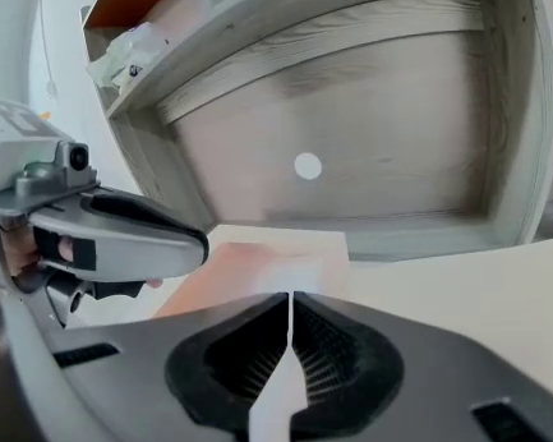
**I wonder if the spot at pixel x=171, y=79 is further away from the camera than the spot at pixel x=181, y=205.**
no

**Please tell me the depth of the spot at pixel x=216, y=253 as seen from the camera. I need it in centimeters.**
29.7

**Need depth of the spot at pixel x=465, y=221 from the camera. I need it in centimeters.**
22.7

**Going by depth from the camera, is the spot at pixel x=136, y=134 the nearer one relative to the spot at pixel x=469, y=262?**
no

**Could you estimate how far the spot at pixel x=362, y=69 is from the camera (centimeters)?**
20.1

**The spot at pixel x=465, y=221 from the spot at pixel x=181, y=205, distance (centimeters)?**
57.8

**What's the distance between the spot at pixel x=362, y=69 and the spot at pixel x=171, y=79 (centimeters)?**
30.2

